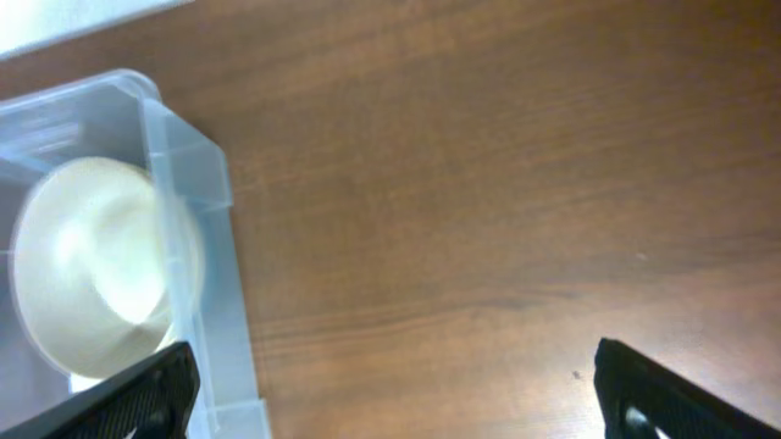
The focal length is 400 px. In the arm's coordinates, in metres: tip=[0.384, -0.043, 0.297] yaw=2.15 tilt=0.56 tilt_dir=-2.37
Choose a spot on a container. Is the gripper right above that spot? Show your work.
Container: pixel (101, 116)
Spot straight below the gripper: (424, 290)
Error right in the picture: about -0.278 m
Error up in the picture: about 0.152 m
Picture right, in the arm's axes = (cos(yaw), sin(yaw)) = (cos(2.15), sin(2.15)) = (-0.547, 0.837)
Picture up, in the arm's axes = (-sin(yaw), cos(yaw)) = (-0.837, -0.547)
Move = error right * picture right + error up * picture up = -0.278 * (-0.547, 0.837) + 0.152 * (-0.837, -0.547) = (0.025, -0.316) m
New position = tip + move = (0.384, -0.043) + (0.025, -0.316) = (0.409, -0.359) m
Distance to move = sqrt(0.025^2 + (-0.316)^2) = 0.317 m
Lined up (within 0.02 m)? 0.317 >= 0.02, so no
